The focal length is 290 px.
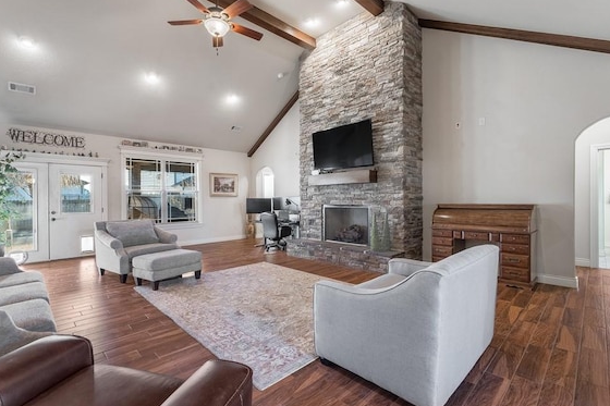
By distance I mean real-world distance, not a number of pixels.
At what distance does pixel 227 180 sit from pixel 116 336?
6.42 metres

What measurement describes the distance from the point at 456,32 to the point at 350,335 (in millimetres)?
4964

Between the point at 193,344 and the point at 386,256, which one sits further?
the point at 386,256

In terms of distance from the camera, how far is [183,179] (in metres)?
7.87

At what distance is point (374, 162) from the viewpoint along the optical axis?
16.4 feet

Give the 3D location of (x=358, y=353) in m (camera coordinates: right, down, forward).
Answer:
(0.34, 0.94, 1.81)

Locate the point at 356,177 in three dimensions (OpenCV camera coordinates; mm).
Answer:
(904, -441, 5048)

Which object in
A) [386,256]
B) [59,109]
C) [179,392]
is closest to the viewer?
[179,392]

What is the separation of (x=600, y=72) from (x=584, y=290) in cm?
270

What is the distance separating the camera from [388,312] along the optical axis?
1616mm

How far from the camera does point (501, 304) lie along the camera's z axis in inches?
127

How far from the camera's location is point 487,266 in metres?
1.90

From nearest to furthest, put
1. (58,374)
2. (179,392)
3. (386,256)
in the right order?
(179,392) < (58,374) < (386,256)

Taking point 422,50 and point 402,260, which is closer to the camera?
point 402,260

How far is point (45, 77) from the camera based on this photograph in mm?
4971

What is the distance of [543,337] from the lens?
244 centimetres

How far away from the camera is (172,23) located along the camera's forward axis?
3.63 meters

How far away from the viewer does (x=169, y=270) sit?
12.4ft

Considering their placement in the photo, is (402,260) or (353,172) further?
(353,172)

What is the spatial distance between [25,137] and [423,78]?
7.66 m

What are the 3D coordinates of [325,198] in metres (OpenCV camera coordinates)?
(0.40, -0.09, 5.80)

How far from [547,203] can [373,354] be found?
3.73 meters

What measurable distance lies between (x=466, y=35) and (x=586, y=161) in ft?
9.59
